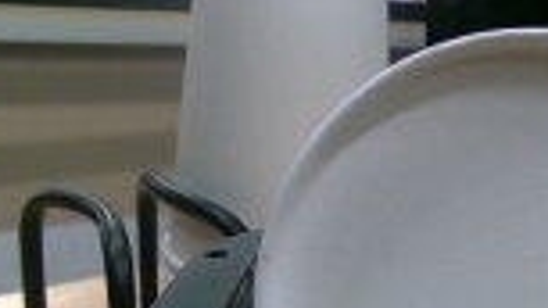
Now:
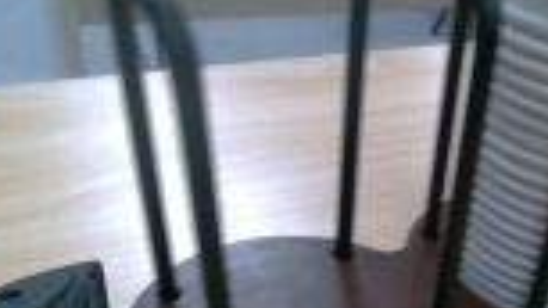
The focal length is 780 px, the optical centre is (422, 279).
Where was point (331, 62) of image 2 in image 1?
[94, 285]
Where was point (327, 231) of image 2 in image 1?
out of view
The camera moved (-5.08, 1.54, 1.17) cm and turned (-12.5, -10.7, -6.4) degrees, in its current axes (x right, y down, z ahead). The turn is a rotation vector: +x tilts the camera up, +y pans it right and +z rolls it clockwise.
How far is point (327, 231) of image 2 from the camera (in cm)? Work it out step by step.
Match in image 1: out of view, so can't triangulate
Depth: about 32.2 cm
